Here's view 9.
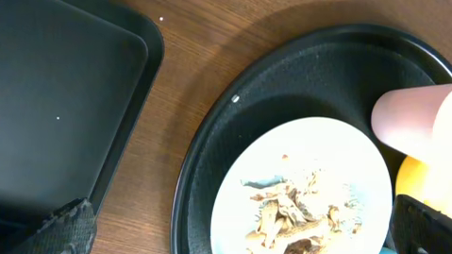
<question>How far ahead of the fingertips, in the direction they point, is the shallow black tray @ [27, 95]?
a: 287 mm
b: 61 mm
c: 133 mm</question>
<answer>c</answer>
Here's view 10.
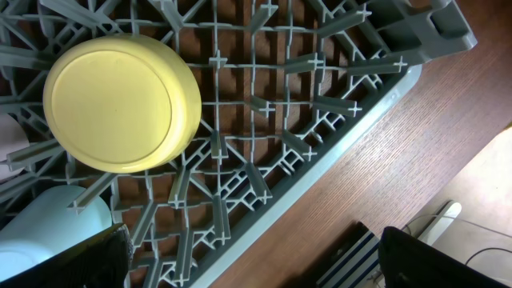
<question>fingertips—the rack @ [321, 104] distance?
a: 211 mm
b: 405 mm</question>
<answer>a</answer>
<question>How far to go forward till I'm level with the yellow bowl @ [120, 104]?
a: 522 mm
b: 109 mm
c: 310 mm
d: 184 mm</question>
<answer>b</answer>
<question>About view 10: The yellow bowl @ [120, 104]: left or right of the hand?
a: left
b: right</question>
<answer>a</answer>
